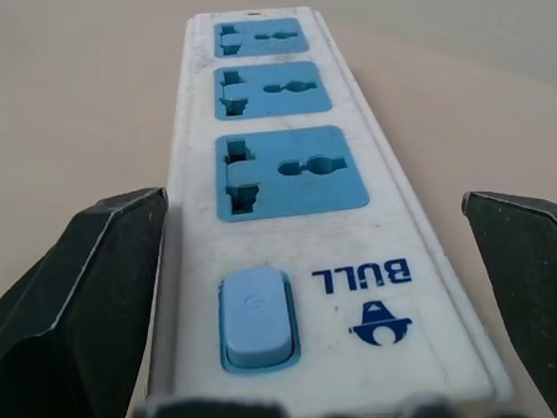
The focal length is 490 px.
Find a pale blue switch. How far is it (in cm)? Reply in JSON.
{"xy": [257, 340], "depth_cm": 7.8}
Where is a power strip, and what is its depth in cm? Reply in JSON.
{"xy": [311, 294], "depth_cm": 8.9}
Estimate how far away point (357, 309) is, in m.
0.086
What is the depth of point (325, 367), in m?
0.078
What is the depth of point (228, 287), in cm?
8.7
